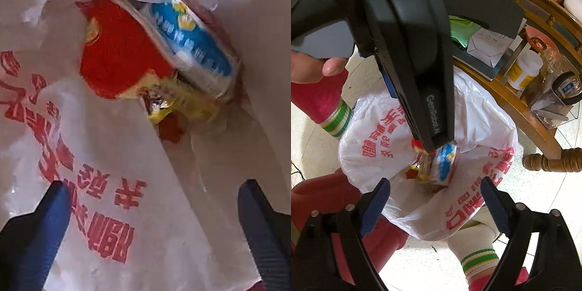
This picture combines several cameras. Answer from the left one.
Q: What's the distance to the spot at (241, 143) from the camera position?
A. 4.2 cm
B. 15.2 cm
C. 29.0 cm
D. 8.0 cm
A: C.
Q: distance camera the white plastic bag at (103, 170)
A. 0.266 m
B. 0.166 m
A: A.
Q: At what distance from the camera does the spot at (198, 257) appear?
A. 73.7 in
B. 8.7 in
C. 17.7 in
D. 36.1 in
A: B.
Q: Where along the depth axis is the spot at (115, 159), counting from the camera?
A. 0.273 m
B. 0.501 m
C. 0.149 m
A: A.
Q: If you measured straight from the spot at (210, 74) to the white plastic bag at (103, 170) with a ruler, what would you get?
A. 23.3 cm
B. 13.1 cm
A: B.
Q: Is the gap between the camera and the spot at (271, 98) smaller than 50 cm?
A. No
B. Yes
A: B.
